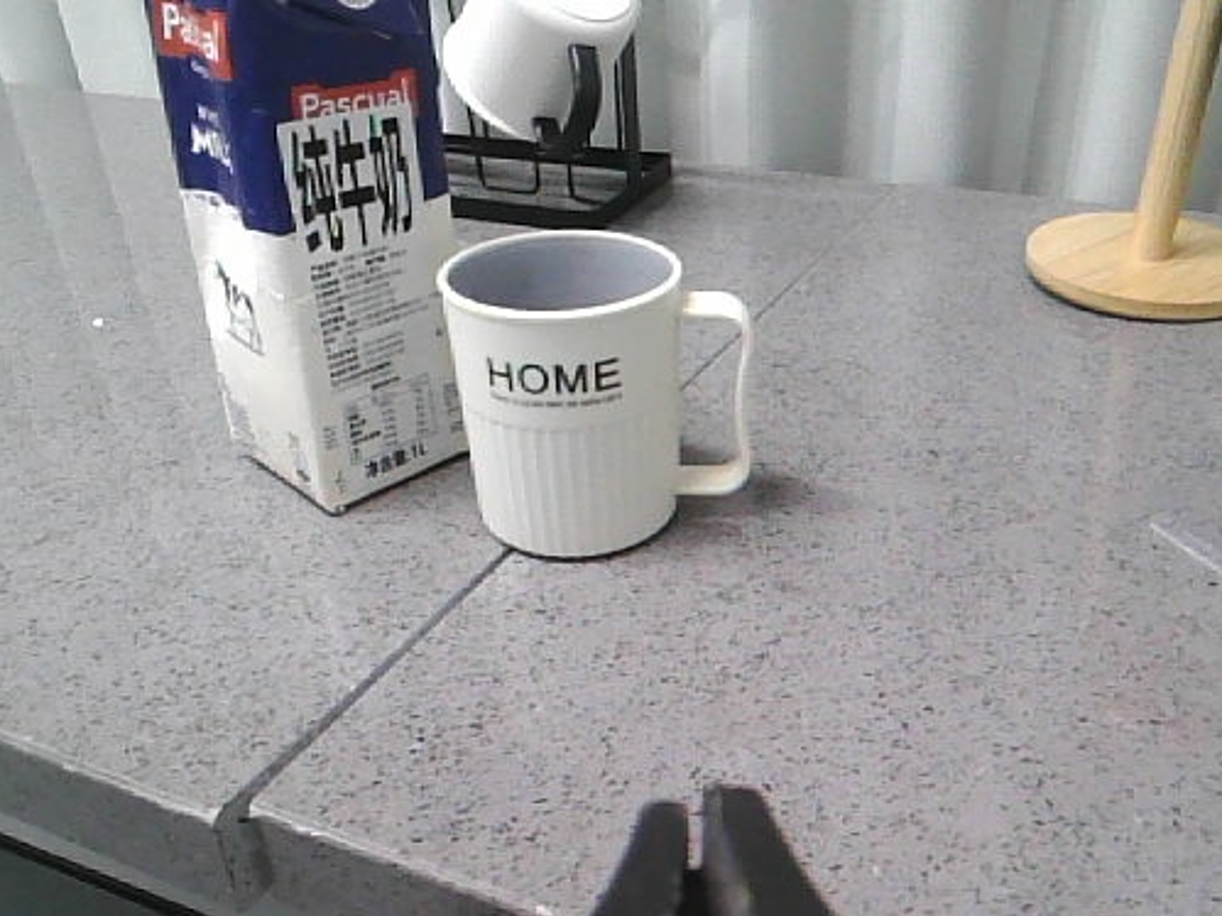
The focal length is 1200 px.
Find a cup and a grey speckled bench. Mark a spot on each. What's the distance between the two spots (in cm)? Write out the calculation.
Cup: at (566, 393), depth: about 39.8 cm
Grey speckled bench: at (1093, 687), depth: about 37.5 cm
Gap in the image plane: about 19.1 cm
Depth gap = 39.8 - 37.5 = 2.3 cm
Straight-line distance = sqrt(gap in the image plane^2 + depth gap^2) = sqrt(19.1^2 + 2.3^2) = 19.2 cm
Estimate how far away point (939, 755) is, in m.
0.35
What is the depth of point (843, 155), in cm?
82.4
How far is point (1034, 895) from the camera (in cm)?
30.9
